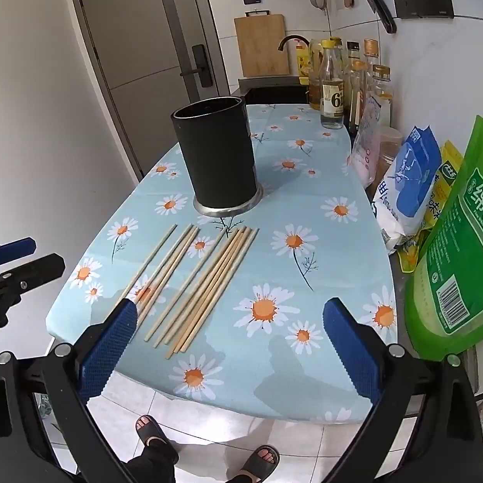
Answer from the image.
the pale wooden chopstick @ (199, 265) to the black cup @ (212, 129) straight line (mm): 178
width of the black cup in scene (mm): 98
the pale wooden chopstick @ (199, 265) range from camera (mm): 311
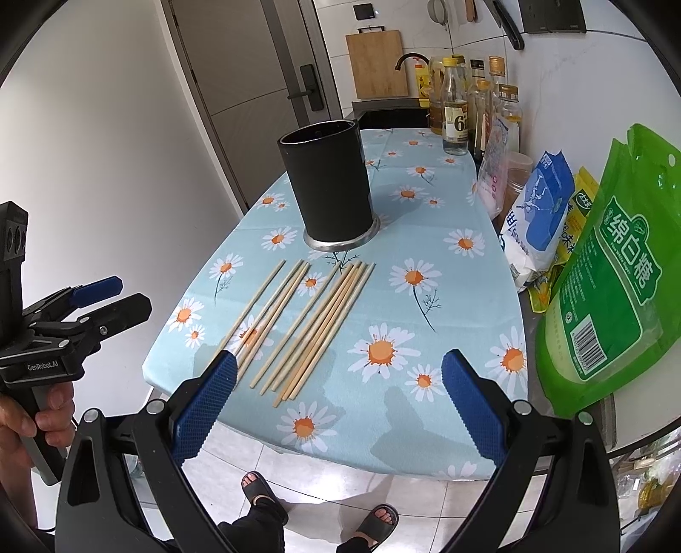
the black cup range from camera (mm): 276
